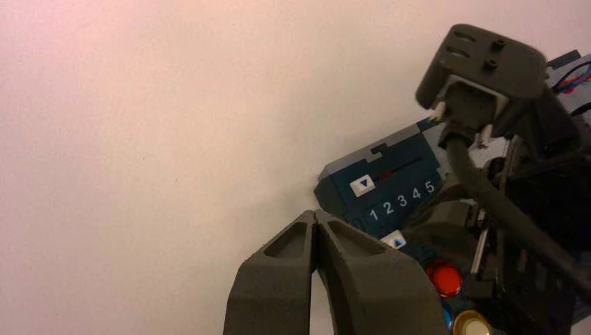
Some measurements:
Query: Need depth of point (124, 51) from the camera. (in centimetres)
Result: ~39.2 centimetres
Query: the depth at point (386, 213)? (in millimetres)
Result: ~276 millimetres
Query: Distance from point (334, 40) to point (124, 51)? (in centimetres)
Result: ~27.7 centimetres
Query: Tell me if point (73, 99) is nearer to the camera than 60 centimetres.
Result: yes
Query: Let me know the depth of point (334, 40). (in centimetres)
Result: ~40.2 centimetres
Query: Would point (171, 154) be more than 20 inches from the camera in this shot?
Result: no
